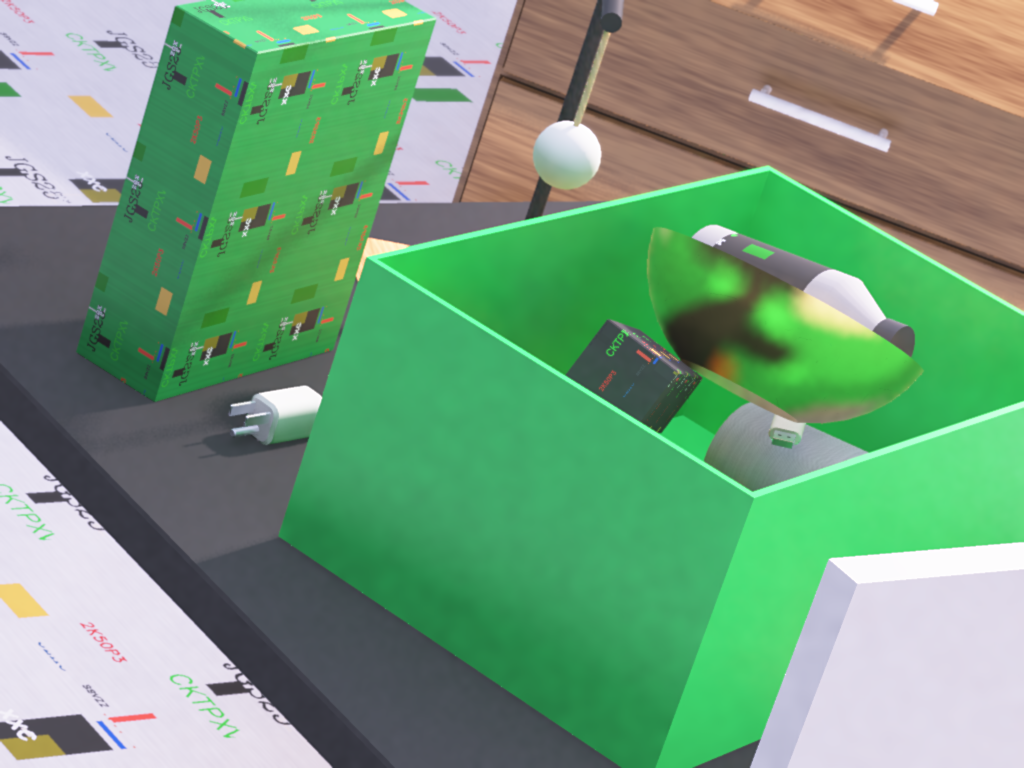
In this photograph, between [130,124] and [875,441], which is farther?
[130,124]

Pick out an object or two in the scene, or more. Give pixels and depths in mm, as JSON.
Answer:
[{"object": "box", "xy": [252, 188], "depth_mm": 2309}]

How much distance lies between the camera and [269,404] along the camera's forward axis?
232.0 centimetres

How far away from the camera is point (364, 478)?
2.191m

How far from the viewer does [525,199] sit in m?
3.900

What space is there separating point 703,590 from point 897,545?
0.578ft

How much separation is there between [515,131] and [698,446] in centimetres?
141.8

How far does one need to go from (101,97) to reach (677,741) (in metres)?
2.376

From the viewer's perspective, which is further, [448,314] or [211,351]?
[211,351]

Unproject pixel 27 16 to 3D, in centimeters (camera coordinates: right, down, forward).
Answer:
(-52.5, -39.8, 452.4)

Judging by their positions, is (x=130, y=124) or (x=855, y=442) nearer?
(x=855, y=442)

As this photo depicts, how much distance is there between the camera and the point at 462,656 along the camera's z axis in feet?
7.122

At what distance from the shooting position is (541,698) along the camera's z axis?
214.4 cm

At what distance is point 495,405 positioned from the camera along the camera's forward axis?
2.130 meters

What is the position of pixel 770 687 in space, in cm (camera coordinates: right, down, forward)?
(13.4, 15.8, 217.0)

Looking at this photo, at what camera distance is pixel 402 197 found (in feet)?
14.382

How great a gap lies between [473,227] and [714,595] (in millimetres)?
679

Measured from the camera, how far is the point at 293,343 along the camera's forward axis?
2426mm
